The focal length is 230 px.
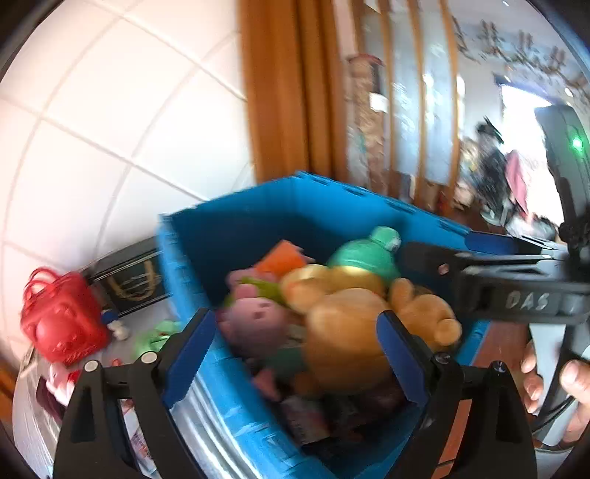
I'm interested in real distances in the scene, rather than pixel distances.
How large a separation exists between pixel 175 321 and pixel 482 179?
380.7cm

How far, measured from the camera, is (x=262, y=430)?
0.354 ft

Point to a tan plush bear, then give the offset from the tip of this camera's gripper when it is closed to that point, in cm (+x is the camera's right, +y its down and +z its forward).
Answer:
(347, 332), offset (4.9, 4.1, 6.2)

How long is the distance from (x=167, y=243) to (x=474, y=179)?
12.368ft

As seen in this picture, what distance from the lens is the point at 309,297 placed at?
233mm

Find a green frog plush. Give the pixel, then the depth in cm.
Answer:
[365,254], 28.3 cm

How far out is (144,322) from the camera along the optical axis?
0.555 m

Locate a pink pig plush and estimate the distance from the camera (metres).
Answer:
(258, 317), 0.226 metres

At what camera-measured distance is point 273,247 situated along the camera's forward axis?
25.56 inches

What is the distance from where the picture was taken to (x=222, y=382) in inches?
5.49

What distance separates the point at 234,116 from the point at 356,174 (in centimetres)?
65.9

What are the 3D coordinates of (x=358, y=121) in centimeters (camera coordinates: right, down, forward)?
(33.8, -66.9, 101.6)

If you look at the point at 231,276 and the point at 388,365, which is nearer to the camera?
the point at 388,365

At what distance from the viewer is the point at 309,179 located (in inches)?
22.49

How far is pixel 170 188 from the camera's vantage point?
2.239 feet

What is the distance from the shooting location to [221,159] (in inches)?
30.35

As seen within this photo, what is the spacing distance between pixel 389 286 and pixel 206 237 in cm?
43.0

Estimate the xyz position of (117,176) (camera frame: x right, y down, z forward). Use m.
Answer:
(-0.563, -0.233, 0.533)

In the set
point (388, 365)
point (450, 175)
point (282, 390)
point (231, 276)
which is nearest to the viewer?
point (388, 365)

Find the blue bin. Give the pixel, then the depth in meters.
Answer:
[258,221], 0.599 meters

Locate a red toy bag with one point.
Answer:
[59,321]

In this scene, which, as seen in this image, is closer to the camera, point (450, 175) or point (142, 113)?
point (142, 113)
